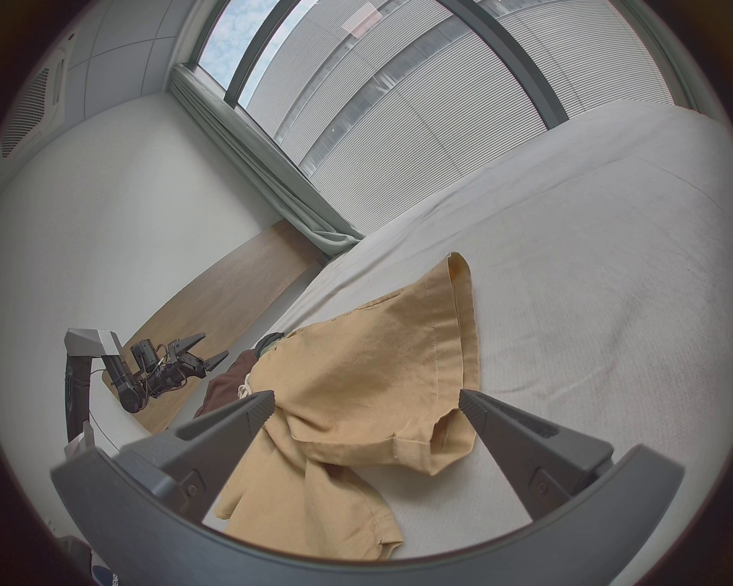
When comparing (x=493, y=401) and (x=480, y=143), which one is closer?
(x=493, y=401)

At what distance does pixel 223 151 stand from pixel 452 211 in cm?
169.9

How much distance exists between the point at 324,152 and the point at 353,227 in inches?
20.14

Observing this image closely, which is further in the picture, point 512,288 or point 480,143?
point 480,143

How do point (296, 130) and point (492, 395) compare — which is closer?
point (492, 395)

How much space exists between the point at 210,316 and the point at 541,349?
116.3 centimetres

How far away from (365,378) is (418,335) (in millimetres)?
58

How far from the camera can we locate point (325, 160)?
1072 mm

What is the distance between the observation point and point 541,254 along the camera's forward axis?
0.16 meters

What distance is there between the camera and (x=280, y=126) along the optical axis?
103.3 cm

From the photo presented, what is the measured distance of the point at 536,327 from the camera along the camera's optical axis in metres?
0.12

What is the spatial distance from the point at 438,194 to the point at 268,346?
2.957ft

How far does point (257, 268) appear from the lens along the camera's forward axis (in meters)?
1.09

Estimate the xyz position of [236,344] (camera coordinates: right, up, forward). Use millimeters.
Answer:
(-662, -257, 896)

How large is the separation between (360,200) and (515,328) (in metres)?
1.19

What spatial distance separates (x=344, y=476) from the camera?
0.12 metres

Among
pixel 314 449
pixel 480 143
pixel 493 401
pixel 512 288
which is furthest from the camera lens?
pixel 480 143

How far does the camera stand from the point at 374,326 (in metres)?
0.18

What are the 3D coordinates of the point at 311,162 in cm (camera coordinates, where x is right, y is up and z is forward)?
(-34.8, 85.6, 111.7)

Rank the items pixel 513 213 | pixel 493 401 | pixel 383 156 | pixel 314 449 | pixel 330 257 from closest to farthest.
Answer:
pixel 493 401 → pixel 314 449 → pixel 513 213 → pixel 383 156 → pixel 330 257

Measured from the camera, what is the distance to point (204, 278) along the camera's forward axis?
0.88m

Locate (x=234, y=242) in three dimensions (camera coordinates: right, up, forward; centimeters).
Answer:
(-80.1, 31.8, 106.3)

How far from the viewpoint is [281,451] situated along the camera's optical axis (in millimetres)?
157
